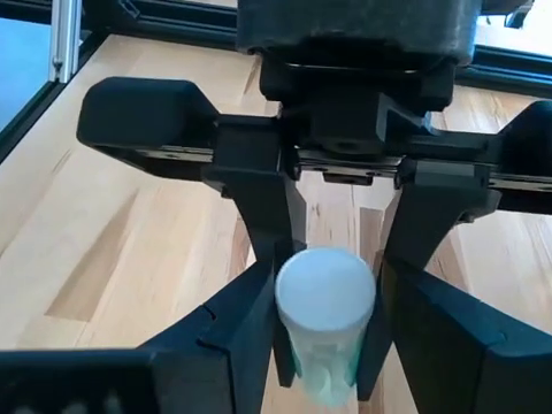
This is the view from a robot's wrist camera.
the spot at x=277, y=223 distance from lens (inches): 4.7
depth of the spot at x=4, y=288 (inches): 10.5
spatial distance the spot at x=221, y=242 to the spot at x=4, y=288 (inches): 5.9
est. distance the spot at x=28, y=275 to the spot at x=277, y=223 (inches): 9.3
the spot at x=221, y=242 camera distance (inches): 11.7
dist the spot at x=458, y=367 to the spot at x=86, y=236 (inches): 11.4
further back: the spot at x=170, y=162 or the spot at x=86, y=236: spot at x=86, y=236
